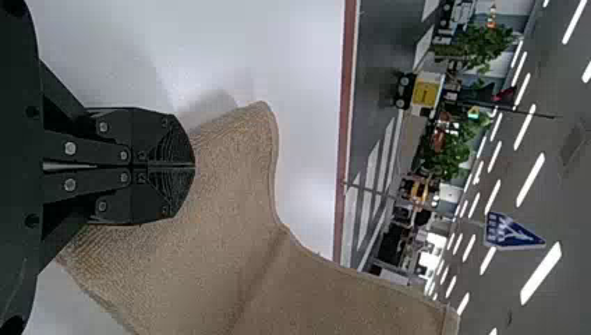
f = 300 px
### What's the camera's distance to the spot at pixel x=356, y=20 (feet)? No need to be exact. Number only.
9

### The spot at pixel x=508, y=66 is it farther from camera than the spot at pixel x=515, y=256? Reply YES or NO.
YES

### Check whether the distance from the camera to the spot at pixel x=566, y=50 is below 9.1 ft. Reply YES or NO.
NO

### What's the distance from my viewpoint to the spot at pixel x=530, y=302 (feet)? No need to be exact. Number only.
14

